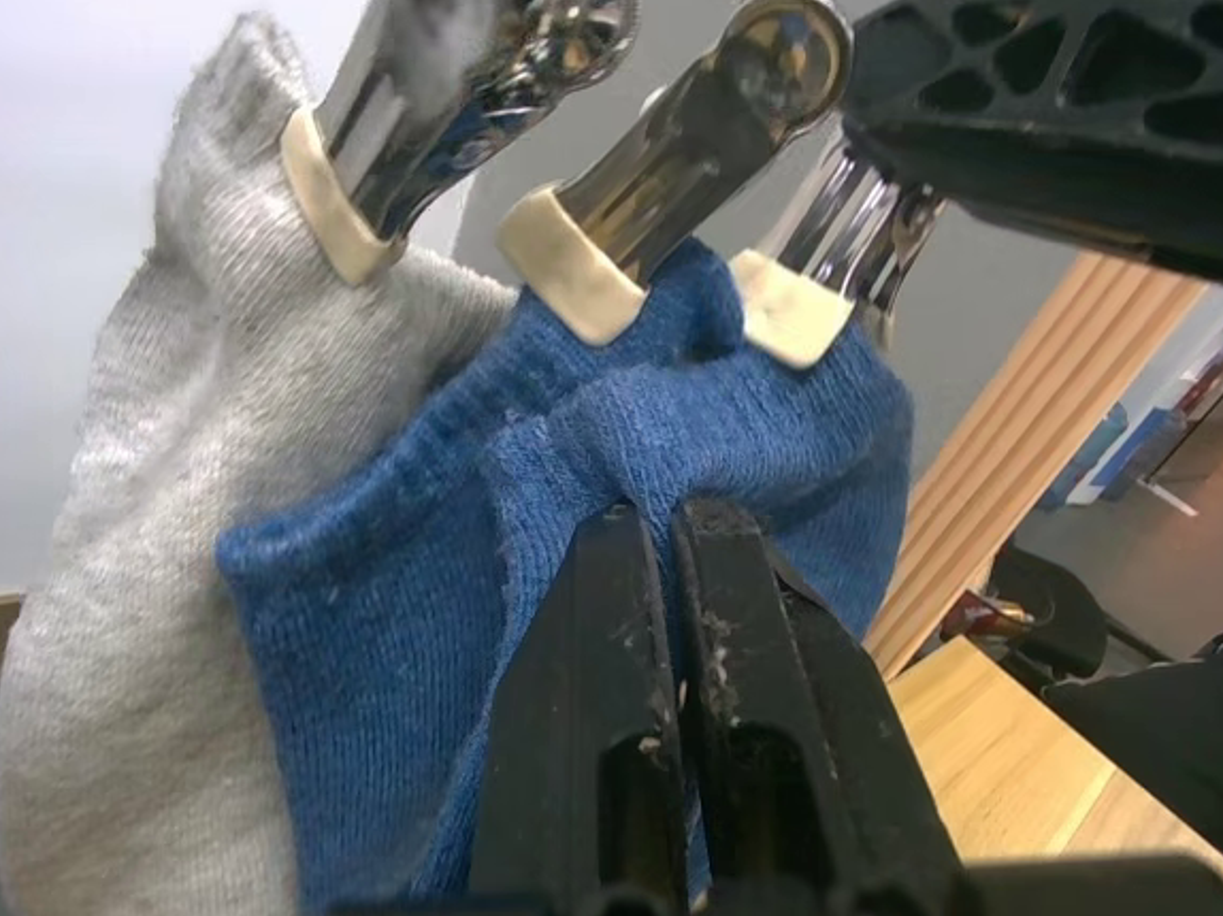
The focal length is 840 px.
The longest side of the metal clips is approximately 39 mm.
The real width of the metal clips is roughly 15 mm.
